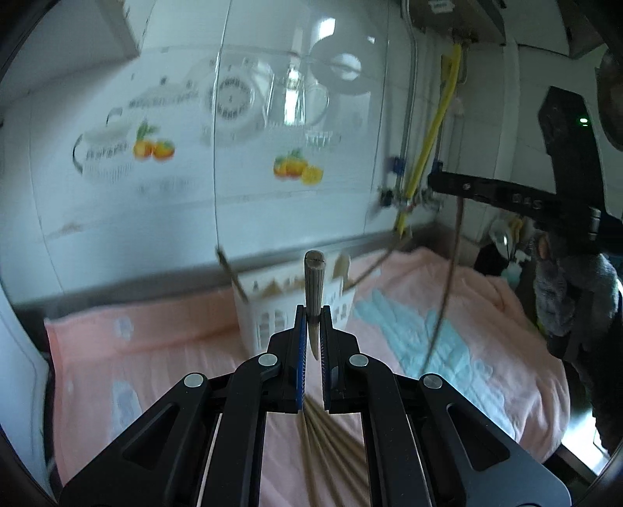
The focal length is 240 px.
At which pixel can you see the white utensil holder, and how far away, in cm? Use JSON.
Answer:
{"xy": [273, 316], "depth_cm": 30.6}

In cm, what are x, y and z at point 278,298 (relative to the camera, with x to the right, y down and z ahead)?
(-4.4, 5.7, 29.5)

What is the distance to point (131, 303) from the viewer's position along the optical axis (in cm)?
31.0

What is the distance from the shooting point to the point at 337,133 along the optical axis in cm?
40.6

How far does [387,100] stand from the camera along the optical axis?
0.421m

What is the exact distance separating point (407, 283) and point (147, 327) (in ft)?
1.921

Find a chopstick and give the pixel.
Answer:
[314, 281]

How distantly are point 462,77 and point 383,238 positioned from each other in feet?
1.627

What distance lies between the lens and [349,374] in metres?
0.074

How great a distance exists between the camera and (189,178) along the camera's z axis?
0.313 m

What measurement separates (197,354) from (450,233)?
29.07 inches

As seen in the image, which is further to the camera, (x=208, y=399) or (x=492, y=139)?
(x=492, y=139)

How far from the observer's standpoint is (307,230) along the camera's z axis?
475 millimetres

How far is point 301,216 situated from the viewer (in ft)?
1.481

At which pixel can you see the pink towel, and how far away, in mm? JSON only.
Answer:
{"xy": [156, 351], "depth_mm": 326}

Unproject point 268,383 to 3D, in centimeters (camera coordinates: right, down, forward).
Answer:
(-1.5, 4.4, 7.0)

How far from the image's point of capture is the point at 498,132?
0.446 m

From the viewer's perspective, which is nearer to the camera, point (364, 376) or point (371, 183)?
point (364, 376)

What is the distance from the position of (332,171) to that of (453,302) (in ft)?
1.383
